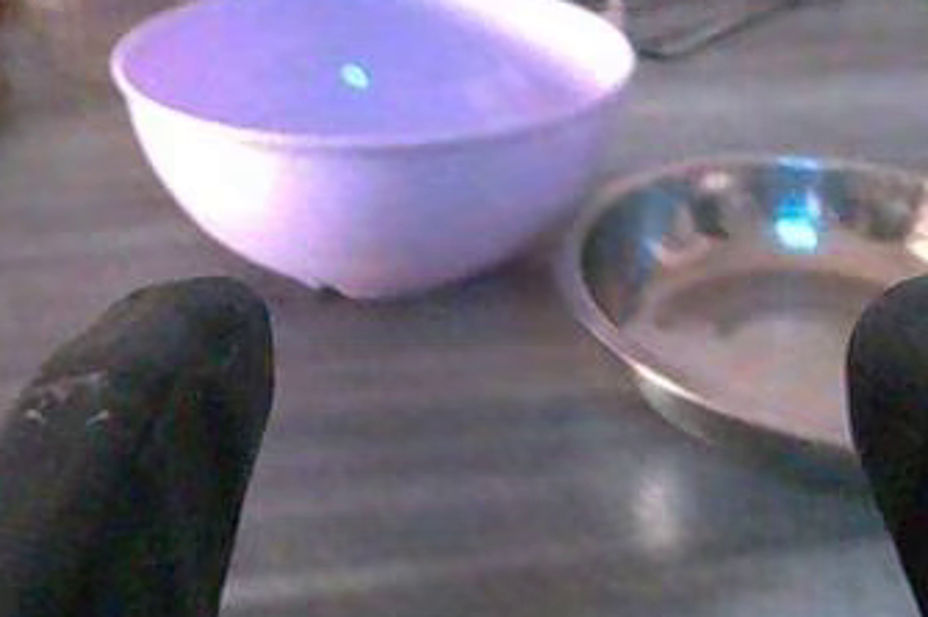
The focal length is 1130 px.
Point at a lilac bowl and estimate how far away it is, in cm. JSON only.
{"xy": [292, 98], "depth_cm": 36.2}
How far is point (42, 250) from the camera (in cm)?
34.5
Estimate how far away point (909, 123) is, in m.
0.450
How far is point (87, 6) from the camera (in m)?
0.459
